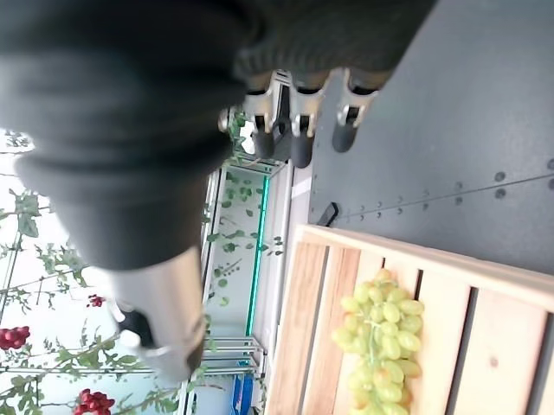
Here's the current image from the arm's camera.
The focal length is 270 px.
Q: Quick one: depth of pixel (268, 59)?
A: 0.07 metres, roughly.
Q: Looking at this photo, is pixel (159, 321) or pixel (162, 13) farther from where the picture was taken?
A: Pixel (159, 321) is more distant.
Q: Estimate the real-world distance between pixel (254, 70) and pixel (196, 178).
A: They're about 0.04 metres apart.
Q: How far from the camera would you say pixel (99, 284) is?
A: Close to 0.07 metres.
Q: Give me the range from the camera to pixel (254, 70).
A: Somewhere near 0.07 metres.
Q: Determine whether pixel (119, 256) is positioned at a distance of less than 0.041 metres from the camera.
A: No.
